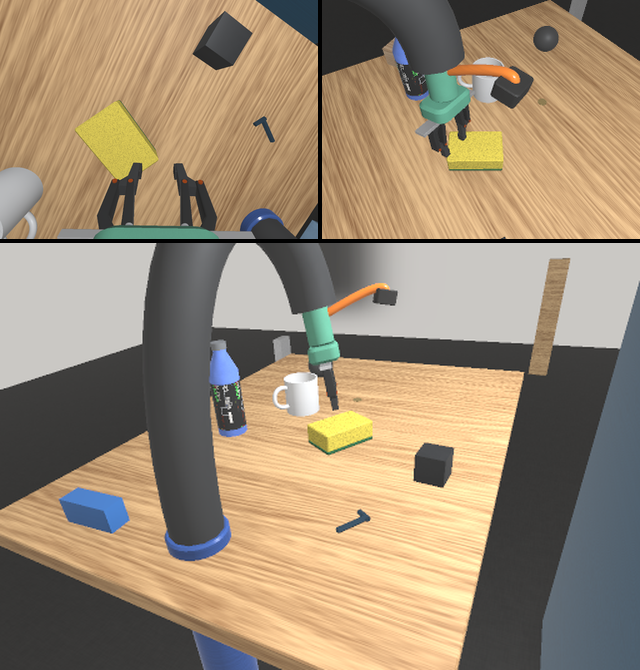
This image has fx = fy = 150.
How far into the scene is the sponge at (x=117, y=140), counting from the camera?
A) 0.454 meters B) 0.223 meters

B)

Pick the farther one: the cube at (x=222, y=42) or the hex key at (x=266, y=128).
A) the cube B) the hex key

B)

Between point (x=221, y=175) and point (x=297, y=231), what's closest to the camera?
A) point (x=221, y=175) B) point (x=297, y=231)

A)

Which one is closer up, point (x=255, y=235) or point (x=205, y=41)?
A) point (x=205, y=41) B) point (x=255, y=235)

A)

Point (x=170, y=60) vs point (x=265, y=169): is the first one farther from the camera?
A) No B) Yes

A)

